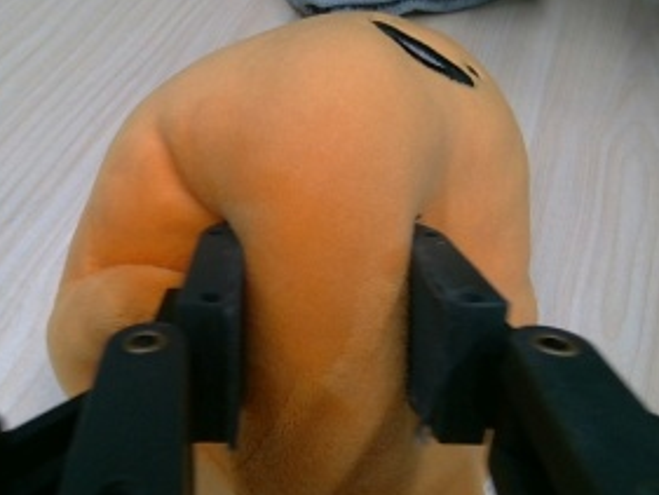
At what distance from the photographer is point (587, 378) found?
0.218 feet

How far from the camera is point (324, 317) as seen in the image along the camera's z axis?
8.6cm

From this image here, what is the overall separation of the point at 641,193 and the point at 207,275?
23.3cm

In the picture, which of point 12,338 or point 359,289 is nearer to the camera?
point 359,289

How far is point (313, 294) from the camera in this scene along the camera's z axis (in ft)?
0.280

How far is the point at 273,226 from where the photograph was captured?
0.085 meters

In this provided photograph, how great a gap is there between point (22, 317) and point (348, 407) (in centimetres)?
14.6

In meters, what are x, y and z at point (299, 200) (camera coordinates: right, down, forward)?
(-0.005, -0.008, 0.084)

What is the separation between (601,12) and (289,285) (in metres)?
0.321

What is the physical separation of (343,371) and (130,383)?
0.124ft

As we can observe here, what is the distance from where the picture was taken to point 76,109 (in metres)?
0.230

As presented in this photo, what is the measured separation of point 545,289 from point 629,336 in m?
0.034

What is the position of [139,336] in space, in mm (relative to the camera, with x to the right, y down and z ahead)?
(-27, 13, 69)

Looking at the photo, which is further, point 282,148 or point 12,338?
point 12,338

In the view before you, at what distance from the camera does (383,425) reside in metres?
0.089

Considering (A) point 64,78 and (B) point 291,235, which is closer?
(B) point 291,235

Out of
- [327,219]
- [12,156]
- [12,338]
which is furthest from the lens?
[12,156]

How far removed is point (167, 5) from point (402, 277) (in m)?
0.257

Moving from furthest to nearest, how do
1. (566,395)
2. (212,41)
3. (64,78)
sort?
(212,41) → (64,78) → (566,395)

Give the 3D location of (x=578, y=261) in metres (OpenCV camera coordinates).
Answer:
(0.102, 0.006, 0.222)

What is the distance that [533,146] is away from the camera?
9.99 inches

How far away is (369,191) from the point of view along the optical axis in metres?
0.084

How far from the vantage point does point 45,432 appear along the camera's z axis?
6.0 centimetres
